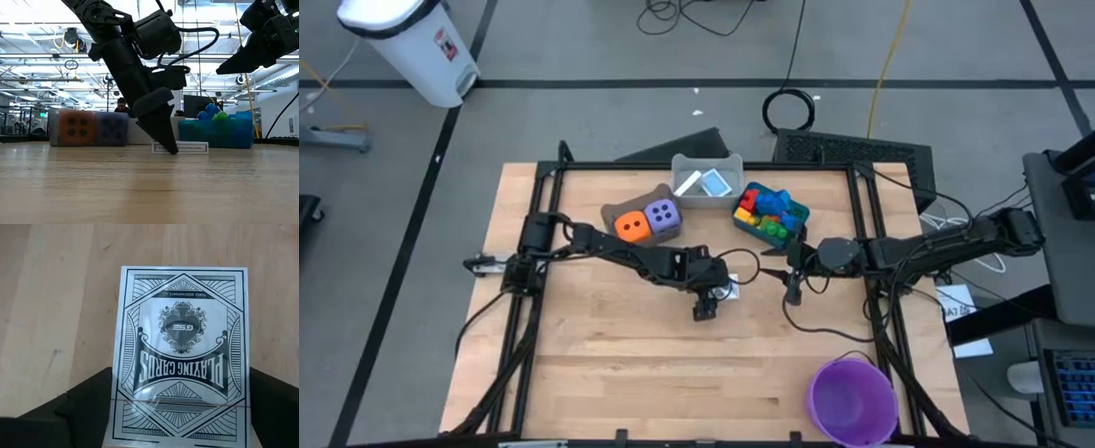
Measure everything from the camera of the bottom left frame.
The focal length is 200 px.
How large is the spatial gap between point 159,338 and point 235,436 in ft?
0.18

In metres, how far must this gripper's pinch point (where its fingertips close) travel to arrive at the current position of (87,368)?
0.05

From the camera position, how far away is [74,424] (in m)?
0.06

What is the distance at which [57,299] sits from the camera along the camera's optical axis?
0.418ft

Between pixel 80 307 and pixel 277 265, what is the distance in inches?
4.73

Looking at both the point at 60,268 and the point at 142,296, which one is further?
the point at 60,268

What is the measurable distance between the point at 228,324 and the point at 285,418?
0.05m

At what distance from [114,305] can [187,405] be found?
7.1cm

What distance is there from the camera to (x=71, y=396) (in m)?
0.07

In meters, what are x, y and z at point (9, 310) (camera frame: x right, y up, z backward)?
(-0.089, 0.016, -0.130)

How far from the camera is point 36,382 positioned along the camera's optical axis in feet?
0.39

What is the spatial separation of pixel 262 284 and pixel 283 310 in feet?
0.06

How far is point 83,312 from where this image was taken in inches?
4.88

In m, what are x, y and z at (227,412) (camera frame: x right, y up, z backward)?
(0.035, -0.035, -0.090)

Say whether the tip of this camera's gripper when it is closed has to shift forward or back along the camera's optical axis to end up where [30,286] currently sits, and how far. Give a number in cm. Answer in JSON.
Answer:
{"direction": "forward", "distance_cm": 2.2}

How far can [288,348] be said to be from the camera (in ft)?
0.35

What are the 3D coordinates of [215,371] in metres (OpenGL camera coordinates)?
(0.031, -0.017, -0.094)

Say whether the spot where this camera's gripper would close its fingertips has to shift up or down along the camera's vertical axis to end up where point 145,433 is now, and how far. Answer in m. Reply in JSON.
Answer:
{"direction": "down", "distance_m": 0.025}

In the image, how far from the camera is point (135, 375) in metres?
0.10

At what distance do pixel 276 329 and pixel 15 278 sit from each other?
0.16m

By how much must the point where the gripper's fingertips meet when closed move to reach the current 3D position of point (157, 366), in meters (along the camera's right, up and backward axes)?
(-0.010, 0.005, 0.011)

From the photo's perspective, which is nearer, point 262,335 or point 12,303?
point 262,335

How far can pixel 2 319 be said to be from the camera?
0.13 m

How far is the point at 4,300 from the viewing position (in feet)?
0.43

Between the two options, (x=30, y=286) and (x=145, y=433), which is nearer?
(x=145, y=433)
